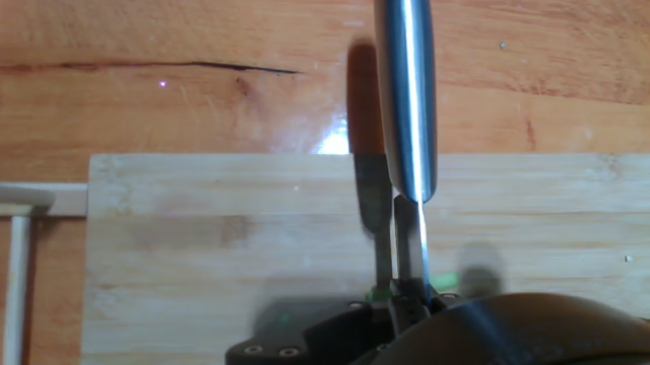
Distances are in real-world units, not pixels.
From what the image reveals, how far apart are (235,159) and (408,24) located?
0.448ft

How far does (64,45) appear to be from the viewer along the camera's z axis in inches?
11.26

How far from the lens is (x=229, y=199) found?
0.264m

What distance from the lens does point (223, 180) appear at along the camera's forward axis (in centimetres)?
26.4

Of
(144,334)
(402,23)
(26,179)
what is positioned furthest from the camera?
(26,179)

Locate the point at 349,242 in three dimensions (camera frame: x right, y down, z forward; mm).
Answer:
(11, 34, 266)

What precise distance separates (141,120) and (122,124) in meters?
0.012

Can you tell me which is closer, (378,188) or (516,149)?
(378,188)

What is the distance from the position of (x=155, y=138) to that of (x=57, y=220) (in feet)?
0.246

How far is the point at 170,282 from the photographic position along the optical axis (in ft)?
0.848

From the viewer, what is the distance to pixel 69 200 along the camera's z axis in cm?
26.1

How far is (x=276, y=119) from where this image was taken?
288 mm

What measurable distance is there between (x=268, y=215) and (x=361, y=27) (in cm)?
13.5

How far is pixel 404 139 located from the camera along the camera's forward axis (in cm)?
17.1

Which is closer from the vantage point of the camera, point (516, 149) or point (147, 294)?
point (147, 294)

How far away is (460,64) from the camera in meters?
0.298

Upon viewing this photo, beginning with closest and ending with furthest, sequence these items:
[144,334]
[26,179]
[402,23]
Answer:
1. [402,23]
2. [144,334]
3. [26,179]

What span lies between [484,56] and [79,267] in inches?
11.15

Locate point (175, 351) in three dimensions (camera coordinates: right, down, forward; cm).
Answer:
(-8.6, 9.2, 25.5)

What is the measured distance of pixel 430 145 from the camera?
173mm

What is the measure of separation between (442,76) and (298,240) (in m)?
0.140

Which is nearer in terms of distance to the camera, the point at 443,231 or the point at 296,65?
the point at 443,231

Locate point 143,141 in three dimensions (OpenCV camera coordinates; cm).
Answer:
(-11.5, -2.6, 28.3)
